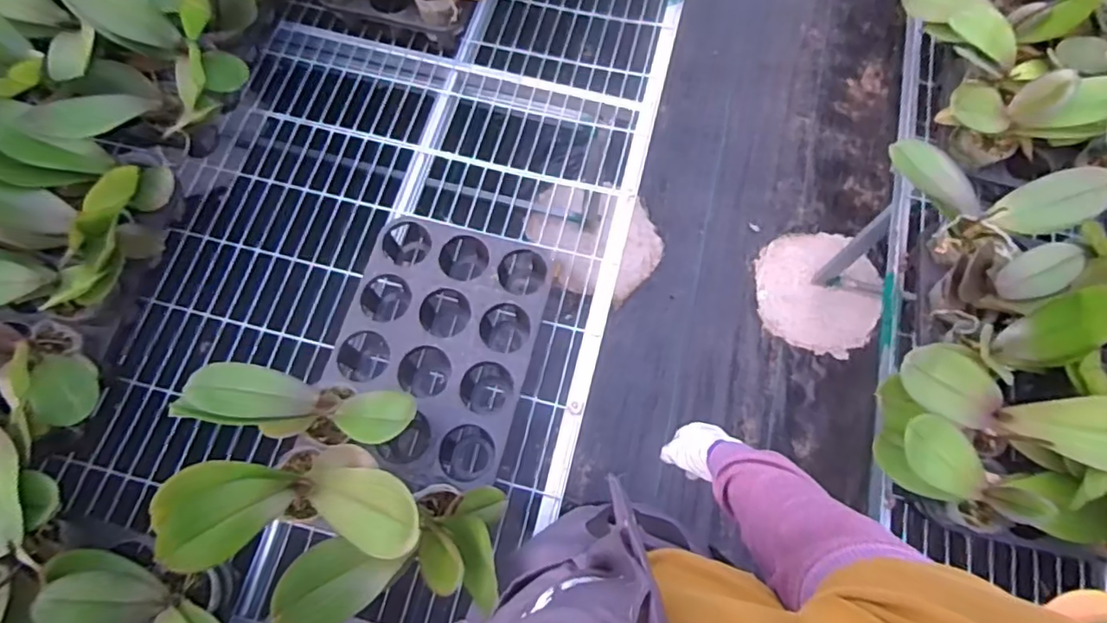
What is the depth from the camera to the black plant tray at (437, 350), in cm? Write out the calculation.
Edges: (482, 233), (409, 486)
Real size across the line of sight ≈ 40.7 cm
Apparent size = √((482 - 409)² + (486 - 233)²) = 263 px
Focal length ≈ 590 px
Distance = focal length × real size / apparent size = 590 × 40.7 / 263 = 91.3 cm
